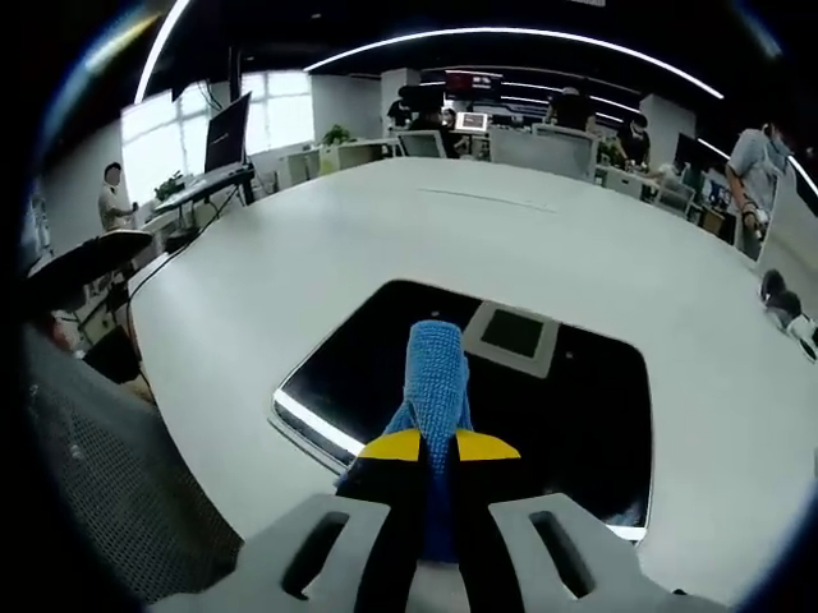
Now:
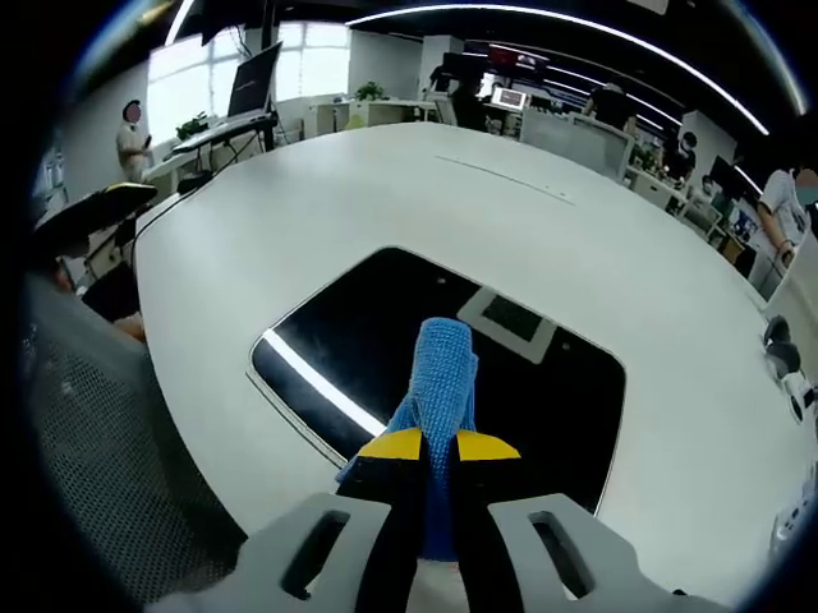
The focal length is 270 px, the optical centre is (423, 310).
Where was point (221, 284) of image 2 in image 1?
[227, 336]
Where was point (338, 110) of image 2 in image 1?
[308, 158]
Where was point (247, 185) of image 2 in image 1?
[235, 239]
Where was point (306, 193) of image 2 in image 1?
[297, 240]
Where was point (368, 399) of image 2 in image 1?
hidden
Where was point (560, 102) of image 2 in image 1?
[520, 116]
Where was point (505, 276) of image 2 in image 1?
[505, 290]
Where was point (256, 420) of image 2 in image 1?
[288, 470]
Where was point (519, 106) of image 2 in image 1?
[482, 127]
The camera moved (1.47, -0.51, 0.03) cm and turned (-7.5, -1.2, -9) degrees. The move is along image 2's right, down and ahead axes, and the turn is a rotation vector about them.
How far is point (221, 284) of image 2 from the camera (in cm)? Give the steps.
Same point in image 1: (227, 336)
Lens distortion: too large to triangulate
Estimated depth ~ 19.5 cm
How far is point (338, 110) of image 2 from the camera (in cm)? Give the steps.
Same point in image 1: (308, 158)
Lens distortion: too large to triangulate
Estimated depth ~ 369.5 cm
